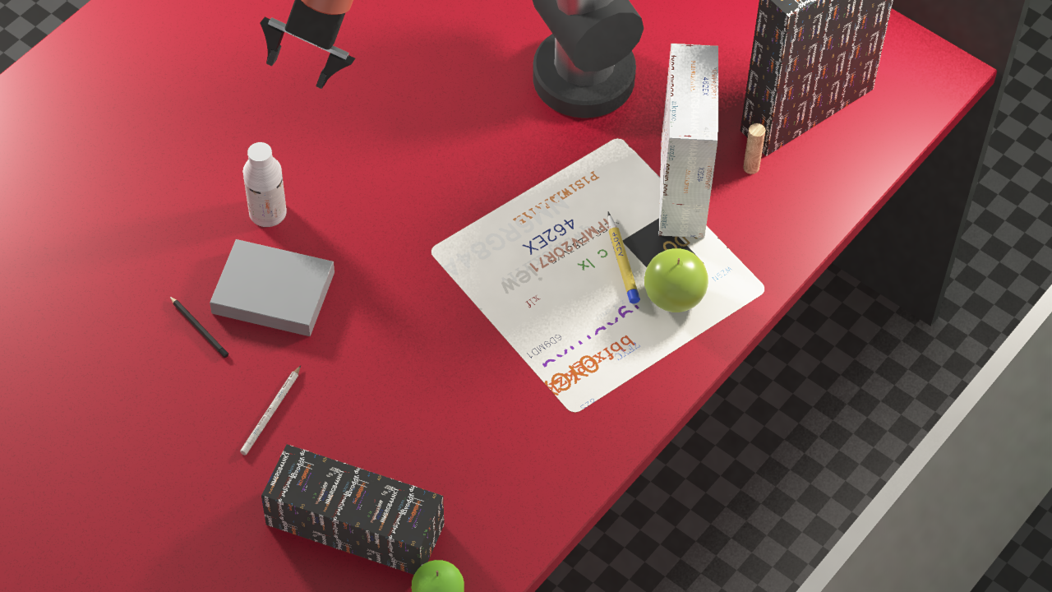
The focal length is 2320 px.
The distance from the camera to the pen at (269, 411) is 9.3 feet.
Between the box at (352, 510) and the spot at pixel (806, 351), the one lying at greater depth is the spot at pixel (806, 351).
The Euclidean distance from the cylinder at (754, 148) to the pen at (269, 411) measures 2.3 feet.
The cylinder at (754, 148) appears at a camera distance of 9.9 feet.
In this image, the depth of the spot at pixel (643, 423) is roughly 9.3 feet.
